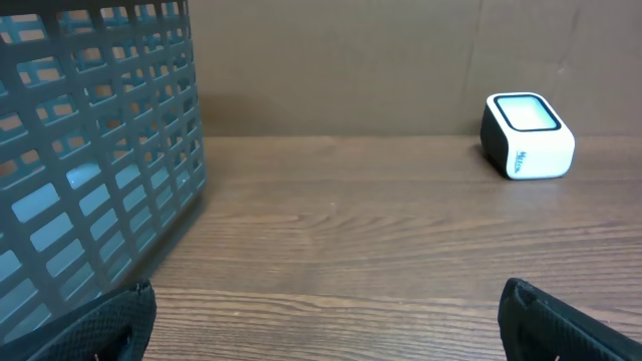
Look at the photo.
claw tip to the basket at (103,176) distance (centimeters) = 22.2
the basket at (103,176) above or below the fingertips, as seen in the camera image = above
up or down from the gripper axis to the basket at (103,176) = down
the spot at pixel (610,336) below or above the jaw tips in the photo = below
